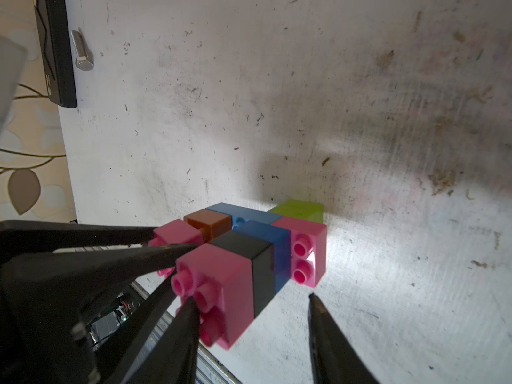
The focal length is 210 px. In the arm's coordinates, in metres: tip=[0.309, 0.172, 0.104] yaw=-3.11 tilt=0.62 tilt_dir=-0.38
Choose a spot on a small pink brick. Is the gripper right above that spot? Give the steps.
Small pink brick: pixel (308, 232)
Where the gripper would land: (299, 259)
Gap right in the picture ≈ 0.004 m
Gap up in the picture ≈ 0.016 m
Picture right, in the arm's axes = (cos(yaw), sin(yaw)) = (cos(-3.11), sin(-3.11)) = (-1.000, -0.032)
Picture up, in the arm's axes = (-sin(yaw), cos(yaw)) = (0.032, -1.000)
Move = gap right × picture right + gap up × picture up = 0.004 × (-1.000, -0.032) + 0.016 × (0.032, -1.000) = (-0.003, -0.016) m
New position = tip + move = (0.309, 0.172) + (-0.003, -0.016) = (0.306, 0.156) m
Distance to move = √((-0.003)² + (-0.016)²) = 0.016 m
Lined up (within 0.02 m)? 0.016 < 0.02, so yes
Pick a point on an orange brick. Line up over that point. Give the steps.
Orange brick: pixel (214, 223)
Where the gripper would land: (299, 259)
Gap right in the picture ≈ -0.062 m
Gap up in the picture ≈ 0.012 m
Picture right, in the arm's axes = (cos(yaw), sin(yaw)) = (cos(-3.11), sin(-3.11)) = (-1.000, -0.032)
Picture up, in the arm's axes = (-sin(yaw), cos(yaw)) = (0.032, -1.000)
Move = gap right × picture right + gap up × picture up = -0.062 × (-1.000, -0.032) + 0.012 × (0.032, -1.000) = (0.062, -0.010) m
New position = tip + move = (0.309, 0.172) + (0.062, -0.010) = (0.371, 0.162) m
Distance to move = √(0.062² + (-0.010)²) = 0.063 m
Lined up already (within 0.02 m)? 0.063 ≥ 0.02, so no
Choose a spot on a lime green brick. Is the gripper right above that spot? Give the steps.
Lime green brick: pixel (293, 208)
Where the gripper would land: (299, 259)
Gap right in the picture ≈ -0.023 m
Gap up in the picture ≈ 0.016 m
Picture right, in the arm's axes = (cos(yaw), sin(yaw)) = (cos(-3.11), sin(-3.11)) = (-1.000, -0.032)
Picture up, in the arm's axes = (-sin(yaw), cos(yaw)) = (0.032, -1.000)
Move = gap right × picture right + gap up × picture up = -0.023 × (-1.000, -0.032) + 0.016 × (0.032, -1.000) = (0.024, -0.015) m
New position = tip + move = (0.309, 0.172) + (0.024, -0.015) = (0.333, 0.157) m
Distance to move = √(0.024² + (-0.015)²) = 0.028 m
Lined up (within 0.02 m)? 0.028 ≥ 0.02, so no
